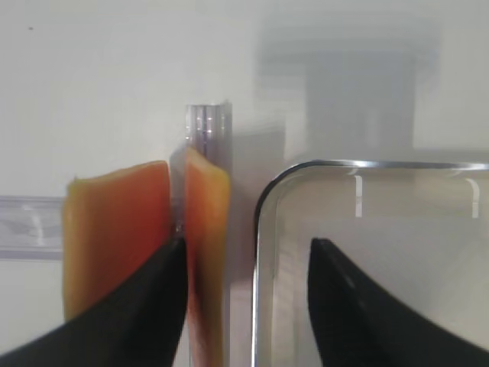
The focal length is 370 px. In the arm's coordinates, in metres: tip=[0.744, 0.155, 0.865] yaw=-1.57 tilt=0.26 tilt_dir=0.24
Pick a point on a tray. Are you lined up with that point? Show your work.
Tray: at (263, 201)
Going straight down, the gripper lands at: (255, 204)
Error right in the image ≈ 0.004 m
Error up in the image ≈ 0.002 m
Image right, in the arm's axes = (cos(yaw), sin(yaw)) = (cos(-1.57), sin(-1.57)) = (0.001, -1.000)
Image up, in the arm's axes = (-sin(yaw), cos(yaw)) = (1.000, 0.001)
Move = error right × image right + error up × image up = 0.004 × (0.001, -1.000) + 0.002 × (1.000, 0.001) = (0.002, -0.004) m
New position = tip + move = (0.744, 0.155) + (0.002, -0.004) = (0.746, 0.151) m
Length of the move = √(0.002² + (-0.004)²) = 0.004 m
Lined up (within 0.02 m)? 0.004 < 0.02, so yes
